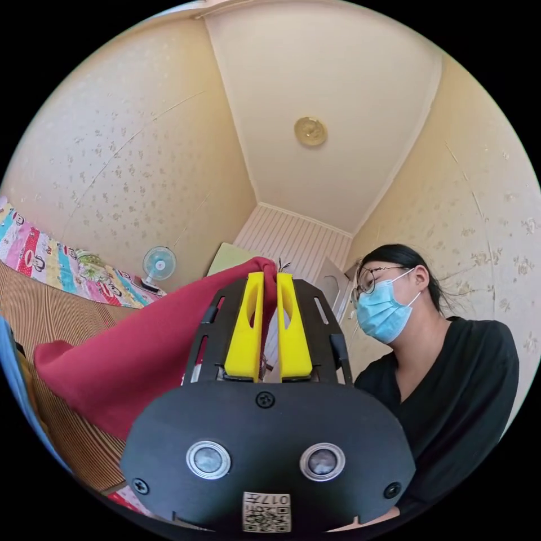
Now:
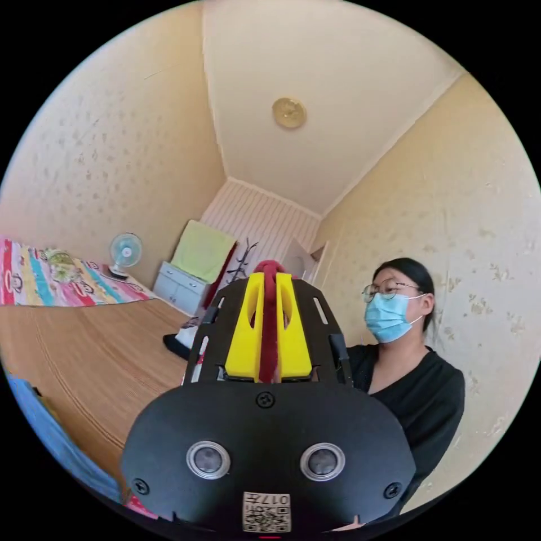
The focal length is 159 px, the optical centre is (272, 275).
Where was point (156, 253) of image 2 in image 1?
[190, 271]
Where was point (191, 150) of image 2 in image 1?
[222, 175]
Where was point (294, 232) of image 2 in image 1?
[326, 251]
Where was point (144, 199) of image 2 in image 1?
[179, 219]
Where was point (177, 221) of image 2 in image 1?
[211, 242]
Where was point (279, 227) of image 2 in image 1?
[311, 248]
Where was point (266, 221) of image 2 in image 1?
[298, 242]
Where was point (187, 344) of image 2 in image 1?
hidden
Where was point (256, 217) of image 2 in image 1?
[287, 239]
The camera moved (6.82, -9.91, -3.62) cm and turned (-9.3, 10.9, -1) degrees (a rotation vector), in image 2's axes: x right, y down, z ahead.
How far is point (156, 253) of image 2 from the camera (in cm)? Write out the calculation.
Match in image 1: (190, 271)
Lens distortion: too large to triangulate
Depth by eye ≈ 231.9 cm
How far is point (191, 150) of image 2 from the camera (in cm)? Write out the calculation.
Match in image 1: (222, 175)
Lens distortion: too large to triangulate
Depth by eye ≈ 188.3 cm
